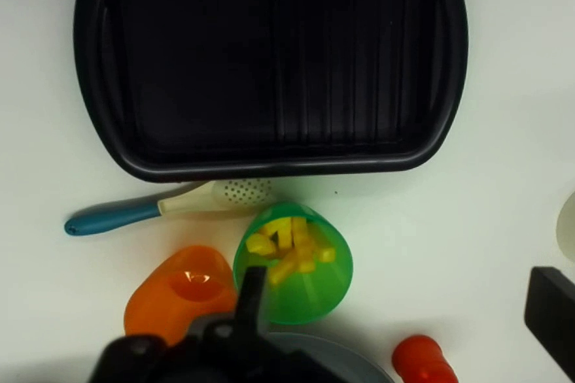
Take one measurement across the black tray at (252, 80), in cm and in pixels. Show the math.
Physical span ~ 26.1 cm
Edge pixels: (80, 83), (462, 83)
Apparent span = 462 - 80 = 382 px
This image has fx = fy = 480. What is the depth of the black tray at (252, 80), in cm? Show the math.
Depth = focal length * physical span / apparent span = 480 * 26.1 / 382 = 32.8 cm
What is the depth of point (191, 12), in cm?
32.3
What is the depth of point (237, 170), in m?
0.342
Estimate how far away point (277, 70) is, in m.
0.341
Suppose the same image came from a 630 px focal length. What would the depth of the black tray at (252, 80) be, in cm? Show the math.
Depth = focal length * physical span / apparent span = 630 * 26.1 / 382 = 43.0 cm
